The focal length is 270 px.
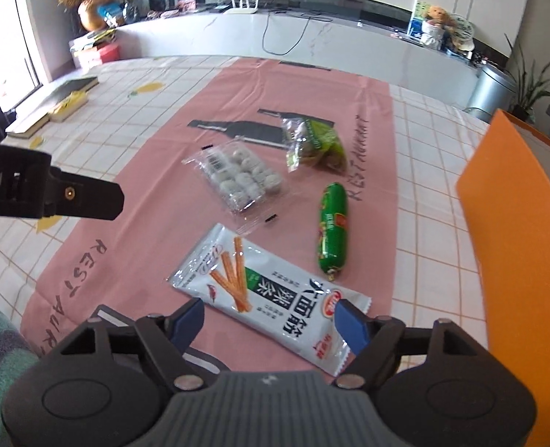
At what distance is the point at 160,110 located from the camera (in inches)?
13.66

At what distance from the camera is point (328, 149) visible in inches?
10.18

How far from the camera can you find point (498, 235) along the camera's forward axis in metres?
0.188

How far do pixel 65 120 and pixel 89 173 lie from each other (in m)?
0.214

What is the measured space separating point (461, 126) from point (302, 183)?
0.339m

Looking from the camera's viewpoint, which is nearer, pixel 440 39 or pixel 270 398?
pixel 270 398

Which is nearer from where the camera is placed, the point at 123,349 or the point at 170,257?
the point at 123,349

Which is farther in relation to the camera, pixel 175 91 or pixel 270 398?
pixel 175 91

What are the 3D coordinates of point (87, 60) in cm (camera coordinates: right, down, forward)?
(-146.2, -131.9, 151.0)

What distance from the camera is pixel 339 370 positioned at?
0.158 metres

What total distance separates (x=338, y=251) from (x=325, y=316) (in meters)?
0.048

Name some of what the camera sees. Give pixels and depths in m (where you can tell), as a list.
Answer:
- green sausage (332, 225): 0.209 m
- pink runner (134, 196): 0.245 m
- green bag (314, 145): 0.251 m
- orange box (512, 225)

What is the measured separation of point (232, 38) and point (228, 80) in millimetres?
1378

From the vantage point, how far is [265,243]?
21.8 cm

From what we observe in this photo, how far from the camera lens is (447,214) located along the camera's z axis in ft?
0.822

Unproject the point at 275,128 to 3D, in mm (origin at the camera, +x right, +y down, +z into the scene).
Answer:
(1, -113, 317)

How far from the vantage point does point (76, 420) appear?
33 millimetres

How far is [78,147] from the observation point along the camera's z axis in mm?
302
